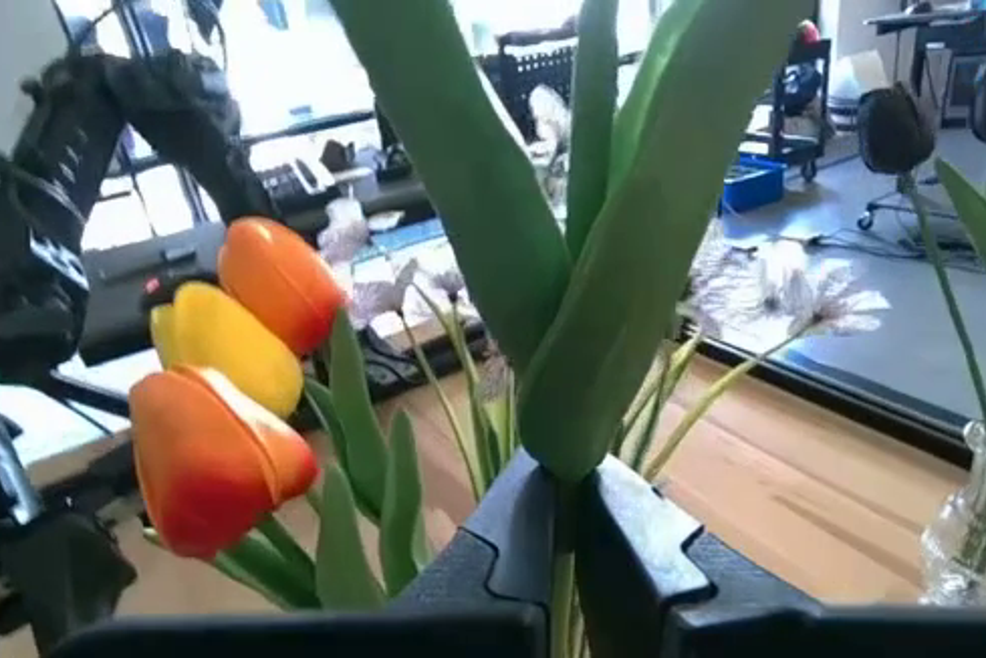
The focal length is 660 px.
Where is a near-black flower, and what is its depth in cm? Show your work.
Location: (894, 130)
Edge pixels: (887, 89), (903, 172)
Size in pixels = √((903 - 887)² + (172 - 89)²) = 85 px
True size ≈ 4.3 cm
Depth = focal length · true size / size in pixels = 660 · 4.3 / 85 = 33.4 cm
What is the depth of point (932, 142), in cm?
33.2
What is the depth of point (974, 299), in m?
2.74
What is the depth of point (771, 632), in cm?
4.1
